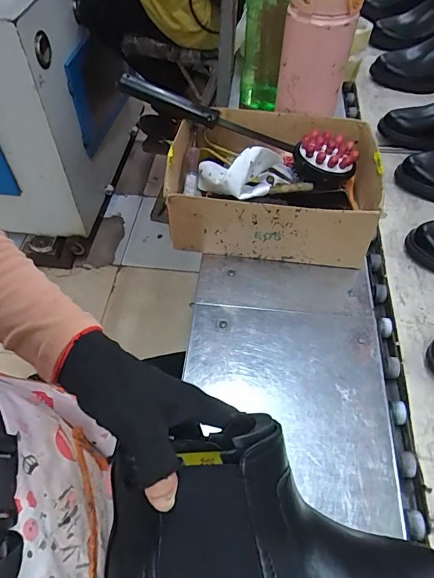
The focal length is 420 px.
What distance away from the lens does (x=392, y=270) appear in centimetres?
60.7

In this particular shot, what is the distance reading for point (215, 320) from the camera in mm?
527

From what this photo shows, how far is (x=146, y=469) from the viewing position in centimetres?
27.9

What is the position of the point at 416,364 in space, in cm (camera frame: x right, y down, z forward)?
(24.6, 9.3, 51.4)

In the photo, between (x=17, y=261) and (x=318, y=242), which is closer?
(x=17, y=261)

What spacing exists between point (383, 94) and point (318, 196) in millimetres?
438

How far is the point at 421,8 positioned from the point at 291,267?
0.87 meters

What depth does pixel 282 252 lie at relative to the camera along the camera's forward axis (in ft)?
1.84

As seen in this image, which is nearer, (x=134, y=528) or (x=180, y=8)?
(x=134, y=528)

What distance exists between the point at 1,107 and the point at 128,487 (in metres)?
1.14

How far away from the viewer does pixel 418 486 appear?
438 mm

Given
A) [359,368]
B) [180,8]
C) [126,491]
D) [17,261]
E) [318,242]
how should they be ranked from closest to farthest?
[126,491]
[17,261]
[359,368]
[318,242]
[180,8]

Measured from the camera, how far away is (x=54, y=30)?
3.635 feet

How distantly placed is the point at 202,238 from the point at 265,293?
0.11 metres

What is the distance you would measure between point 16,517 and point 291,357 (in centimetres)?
32.4

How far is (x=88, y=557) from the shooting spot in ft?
1.01

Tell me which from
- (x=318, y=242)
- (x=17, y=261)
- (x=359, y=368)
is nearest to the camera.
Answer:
(x=17, y=261)

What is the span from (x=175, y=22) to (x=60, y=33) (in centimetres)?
34.1

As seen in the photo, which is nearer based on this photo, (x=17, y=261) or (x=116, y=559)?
(x=116, y=559)

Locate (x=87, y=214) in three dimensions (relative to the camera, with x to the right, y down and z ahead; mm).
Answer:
(-470, -270, 1513)

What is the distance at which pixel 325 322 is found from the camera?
0.53 m

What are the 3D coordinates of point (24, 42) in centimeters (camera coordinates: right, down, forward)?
(-46.6, -59.6, 100.7)

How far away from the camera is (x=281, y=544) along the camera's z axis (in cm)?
28.7
